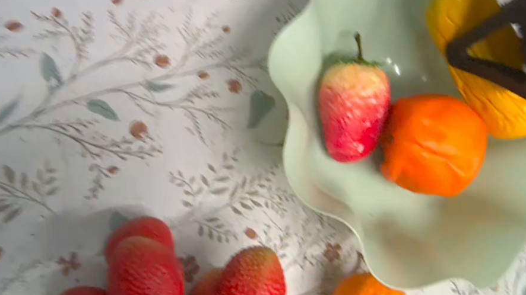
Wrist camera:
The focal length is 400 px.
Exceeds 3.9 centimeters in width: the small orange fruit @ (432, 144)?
yes
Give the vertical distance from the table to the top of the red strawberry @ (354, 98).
5.3 centimeters
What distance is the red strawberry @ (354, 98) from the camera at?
28.0 centimeters
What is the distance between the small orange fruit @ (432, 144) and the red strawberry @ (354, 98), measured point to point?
5.9 centimeters
